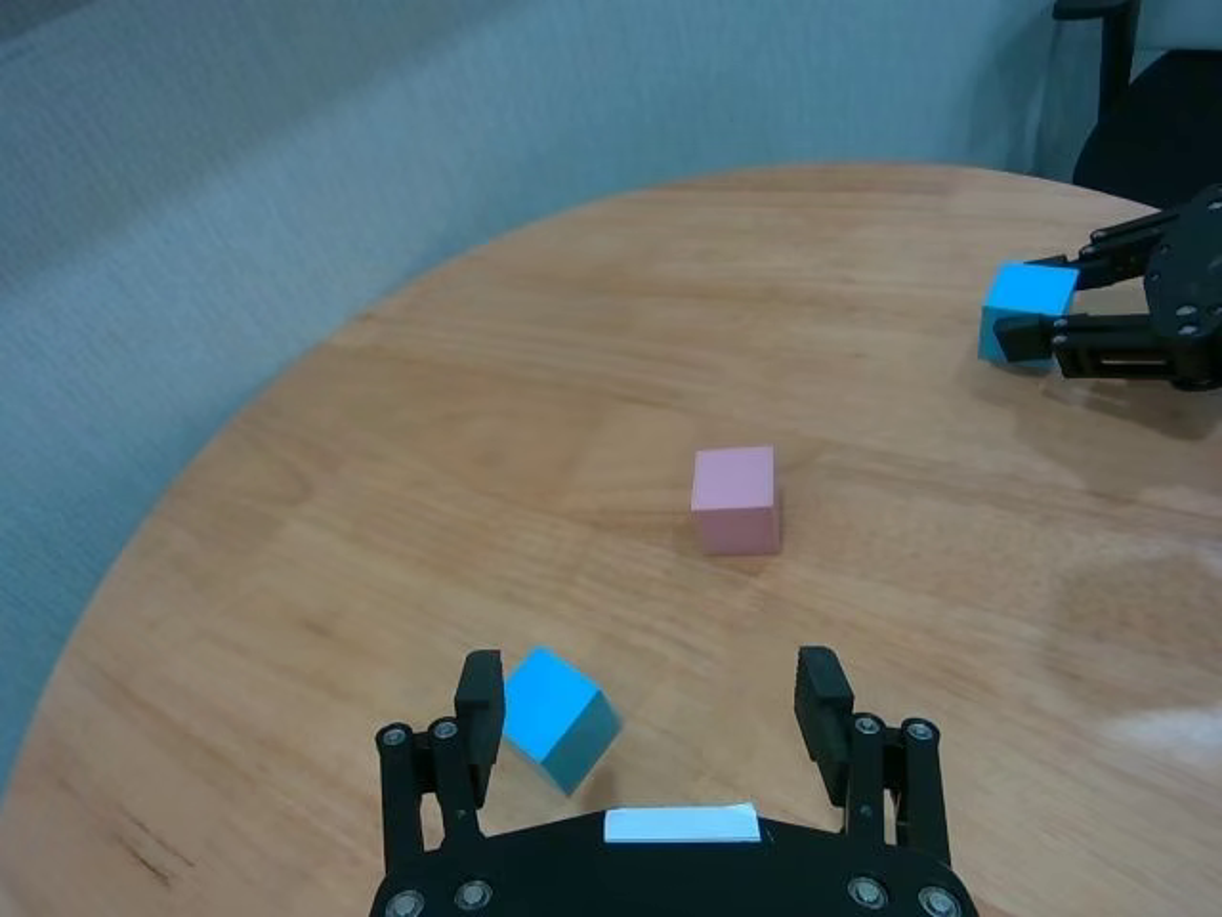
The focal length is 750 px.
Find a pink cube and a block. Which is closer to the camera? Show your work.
Pink cube: pixel (736, 507), depth ≈ 27.5 cm
Block: pixel (562, 725), depth ≈ 23.5 cm
Compare the depths: 23.5 < 27.5
Closer to the camera: block
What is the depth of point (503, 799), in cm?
25.6
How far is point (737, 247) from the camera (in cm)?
44.3
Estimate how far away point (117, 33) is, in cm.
36.8
